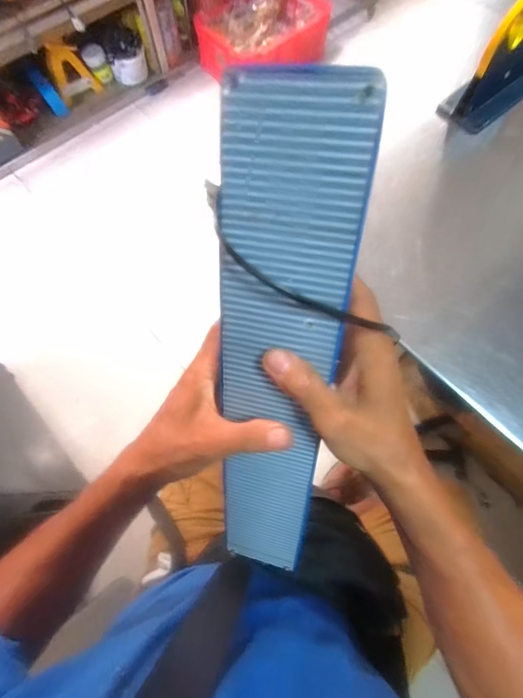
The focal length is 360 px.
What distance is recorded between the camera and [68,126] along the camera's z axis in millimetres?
1419

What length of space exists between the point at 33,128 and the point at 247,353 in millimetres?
1676

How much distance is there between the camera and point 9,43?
1081mm

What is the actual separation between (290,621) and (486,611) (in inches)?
7.32

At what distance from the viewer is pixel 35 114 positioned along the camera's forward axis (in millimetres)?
1358

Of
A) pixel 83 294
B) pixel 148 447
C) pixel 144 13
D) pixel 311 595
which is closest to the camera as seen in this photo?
pixel 148 447

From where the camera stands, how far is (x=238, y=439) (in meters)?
0.243

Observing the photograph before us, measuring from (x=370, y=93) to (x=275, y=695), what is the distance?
35.3 cm

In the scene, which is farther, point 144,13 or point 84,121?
point 84,121

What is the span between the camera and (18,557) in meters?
0.276

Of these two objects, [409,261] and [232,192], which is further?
[409,261]

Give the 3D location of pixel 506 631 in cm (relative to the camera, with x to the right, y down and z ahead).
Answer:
(15.9, 18.3, 23.0)

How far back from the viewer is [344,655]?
0.327 metres

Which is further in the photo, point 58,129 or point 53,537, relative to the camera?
point 58,129

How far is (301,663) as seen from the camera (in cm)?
28.7

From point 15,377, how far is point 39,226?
0.763 meters

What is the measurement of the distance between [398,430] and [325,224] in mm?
136

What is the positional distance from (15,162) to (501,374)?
1725 mm

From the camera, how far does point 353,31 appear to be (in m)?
1.619

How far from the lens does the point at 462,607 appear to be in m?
0.238

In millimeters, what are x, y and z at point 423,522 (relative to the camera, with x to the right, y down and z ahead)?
(106, 114, 234)

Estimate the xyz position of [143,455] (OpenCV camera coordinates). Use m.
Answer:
(-0.087, 0.078, 0.261)

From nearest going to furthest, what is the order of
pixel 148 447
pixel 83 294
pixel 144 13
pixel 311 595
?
pixel 148 447 < pixel 311 595 < pixel 144 13 < pixel 83 294
